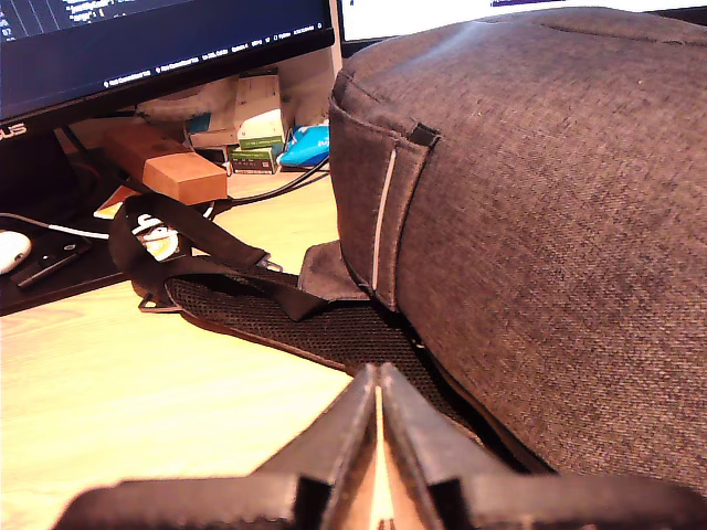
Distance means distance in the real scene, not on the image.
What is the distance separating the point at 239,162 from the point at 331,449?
1.755ft

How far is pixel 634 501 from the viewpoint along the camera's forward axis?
5.3 centimetres

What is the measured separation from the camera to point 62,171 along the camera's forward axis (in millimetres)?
534

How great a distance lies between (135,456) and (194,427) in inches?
1.41

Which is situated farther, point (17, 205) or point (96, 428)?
point (17, 205)

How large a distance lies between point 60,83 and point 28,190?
0.17 m

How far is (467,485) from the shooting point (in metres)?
0.06

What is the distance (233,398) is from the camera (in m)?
0.32

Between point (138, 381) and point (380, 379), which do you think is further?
point (138, 381)

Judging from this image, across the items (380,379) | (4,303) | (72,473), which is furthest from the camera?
(4,303)

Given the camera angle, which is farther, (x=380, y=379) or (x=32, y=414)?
(x=32, y=414)

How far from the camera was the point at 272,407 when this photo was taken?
0.31 metres

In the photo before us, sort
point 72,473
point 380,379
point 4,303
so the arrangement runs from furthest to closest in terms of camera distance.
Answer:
point 4,303, point 72,473, point 380,379

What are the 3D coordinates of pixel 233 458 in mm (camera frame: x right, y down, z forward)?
(-73, 108, 289)

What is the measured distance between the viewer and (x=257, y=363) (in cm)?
34.2

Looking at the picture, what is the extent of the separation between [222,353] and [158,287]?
0.266ft

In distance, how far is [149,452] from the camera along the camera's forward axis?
0.30 metres

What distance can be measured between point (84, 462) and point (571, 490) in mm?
316

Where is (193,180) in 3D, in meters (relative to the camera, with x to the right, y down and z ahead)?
(-0.159, -0.086, 0.478)

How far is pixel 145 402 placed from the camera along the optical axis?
0.33m

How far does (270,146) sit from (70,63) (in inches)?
8.51

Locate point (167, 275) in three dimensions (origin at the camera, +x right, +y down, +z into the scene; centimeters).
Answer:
(-14.7, 0.3, 38.1)

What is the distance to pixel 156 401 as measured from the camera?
32.5 centimetres
